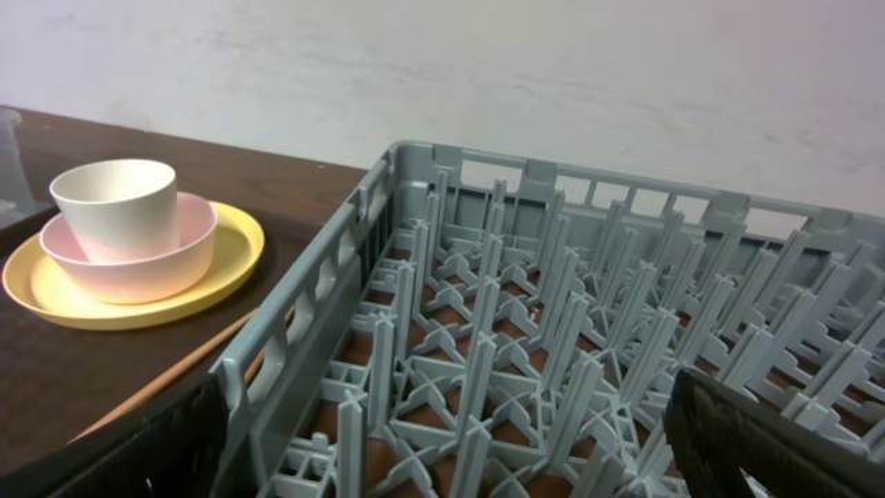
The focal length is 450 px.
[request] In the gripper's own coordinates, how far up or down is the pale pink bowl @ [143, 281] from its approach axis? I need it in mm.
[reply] The up/down offset of the pale pink bowl @ [143, 281] from the tool axis, in the tool frame, is 86 millimeters down.
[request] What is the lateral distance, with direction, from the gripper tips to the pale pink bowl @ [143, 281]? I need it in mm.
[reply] 216 millimeters left to line up with the pale pink bowl.
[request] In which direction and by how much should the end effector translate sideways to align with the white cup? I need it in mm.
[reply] Roughly 221 millimeters left for the white cup.
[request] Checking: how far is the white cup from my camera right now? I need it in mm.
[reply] 300 millimeters.
